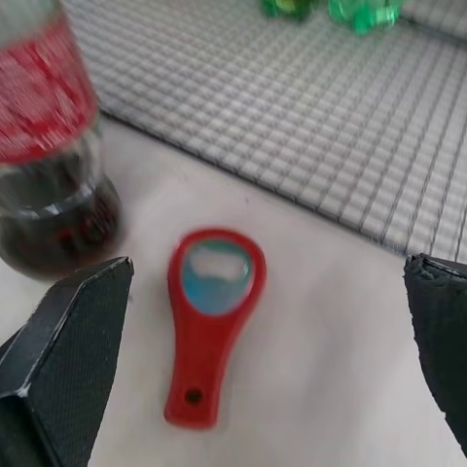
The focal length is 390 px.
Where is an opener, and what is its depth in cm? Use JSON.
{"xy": [206, 322], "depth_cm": 16.1}
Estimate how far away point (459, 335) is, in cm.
7.4
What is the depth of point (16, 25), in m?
0.091
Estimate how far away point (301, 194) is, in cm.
21.8
